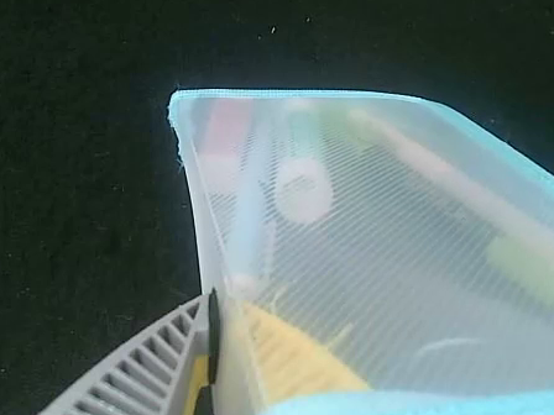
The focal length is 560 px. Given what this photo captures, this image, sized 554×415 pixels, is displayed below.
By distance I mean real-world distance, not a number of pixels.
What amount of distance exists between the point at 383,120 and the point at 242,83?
0.236 ft

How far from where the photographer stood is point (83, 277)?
247 mm

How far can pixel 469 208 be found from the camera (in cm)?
23.6

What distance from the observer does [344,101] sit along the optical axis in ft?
0.93

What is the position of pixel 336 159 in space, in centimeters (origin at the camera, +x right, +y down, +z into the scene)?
(2.7, -2.1, 25.0)

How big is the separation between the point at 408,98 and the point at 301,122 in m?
0.07

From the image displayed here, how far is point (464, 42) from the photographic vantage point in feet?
1.00

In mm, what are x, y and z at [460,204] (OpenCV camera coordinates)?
(77, -1, 237)

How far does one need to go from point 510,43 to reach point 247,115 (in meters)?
0.15

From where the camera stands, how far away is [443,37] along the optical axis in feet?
1.00

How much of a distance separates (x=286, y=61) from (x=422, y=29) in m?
0.08

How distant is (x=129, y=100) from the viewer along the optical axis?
0.27 metres

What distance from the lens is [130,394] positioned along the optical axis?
10.0cm

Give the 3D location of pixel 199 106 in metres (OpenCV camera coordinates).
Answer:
(-0.037, -0.048, 0.274)

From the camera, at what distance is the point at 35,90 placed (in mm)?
270

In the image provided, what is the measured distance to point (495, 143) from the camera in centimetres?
28.8

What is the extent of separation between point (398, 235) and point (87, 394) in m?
0.15

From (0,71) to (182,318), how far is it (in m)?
0.20
